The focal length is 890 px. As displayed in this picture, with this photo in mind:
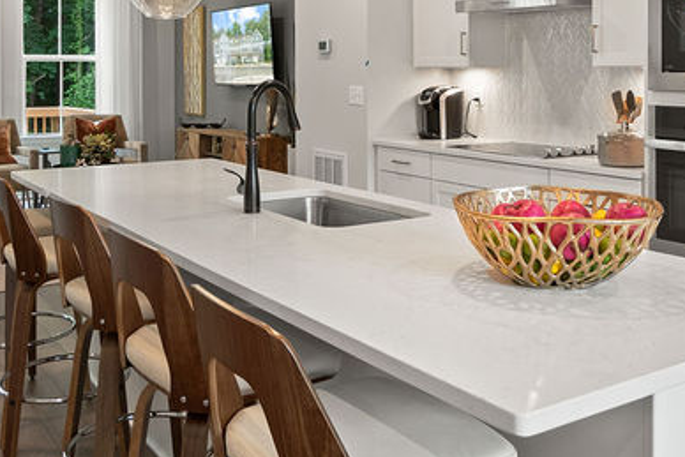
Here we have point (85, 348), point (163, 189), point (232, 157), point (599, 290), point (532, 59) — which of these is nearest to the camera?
point (599, 290)

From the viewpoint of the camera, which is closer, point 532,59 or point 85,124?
point 532,59

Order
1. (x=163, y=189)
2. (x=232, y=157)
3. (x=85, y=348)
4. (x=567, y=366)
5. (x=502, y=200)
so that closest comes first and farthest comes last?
(x=567, y=366) → (x=502, y=200) → (x=85, y=348) → (x=163, y=189) → (x=232, y=157)

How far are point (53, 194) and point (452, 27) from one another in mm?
2724

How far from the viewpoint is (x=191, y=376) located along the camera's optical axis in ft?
5.33

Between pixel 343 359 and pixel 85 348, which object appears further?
pixel 85 348

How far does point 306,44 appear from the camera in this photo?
572cm

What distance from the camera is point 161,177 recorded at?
359cm

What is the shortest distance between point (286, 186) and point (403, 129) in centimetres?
217

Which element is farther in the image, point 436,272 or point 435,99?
point 435,99

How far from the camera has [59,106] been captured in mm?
9002

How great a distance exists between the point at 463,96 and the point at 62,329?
2610 millimetres

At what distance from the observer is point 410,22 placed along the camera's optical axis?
5.26m

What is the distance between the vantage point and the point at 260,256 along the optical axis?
6.63ft

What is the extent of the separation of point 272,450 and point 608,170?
2.63 m

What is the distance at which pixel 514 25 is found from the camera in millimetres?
5009

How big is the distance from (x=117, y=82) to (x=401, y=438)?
836cm

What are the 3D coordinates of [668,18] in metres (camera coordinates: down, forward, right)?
(-0.79, 3.31, 1.22)

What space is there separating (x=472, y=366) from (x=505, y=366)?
0.05m

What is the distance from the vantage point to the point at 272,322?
90.1 inches

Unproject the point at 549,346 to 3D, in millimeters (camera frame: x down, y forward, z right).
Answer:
(173, 1326, 305)

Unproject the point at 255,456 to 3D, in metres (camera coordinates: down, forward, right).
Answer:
(0.35, 1.40, -0.13)

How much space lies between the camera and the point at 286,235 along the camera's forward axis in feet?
7.46
